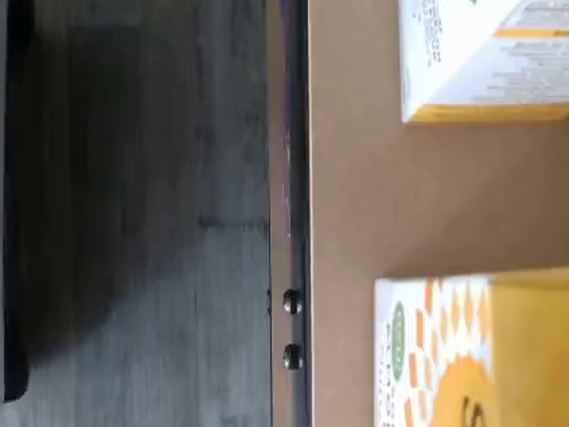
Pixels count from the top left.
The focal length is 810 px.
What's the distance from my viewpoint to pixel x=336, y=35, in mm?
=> 259mm
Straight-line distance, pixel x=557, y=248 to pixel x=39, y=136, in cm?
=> 81.3cm
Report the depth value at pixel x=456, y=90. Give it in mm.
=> 212mm
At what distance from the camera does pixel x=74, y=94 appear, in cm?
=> 97.7cm
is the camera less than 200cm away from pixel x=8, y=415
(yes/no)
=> yes
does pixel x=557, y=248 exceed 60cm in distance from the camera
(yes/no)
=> no
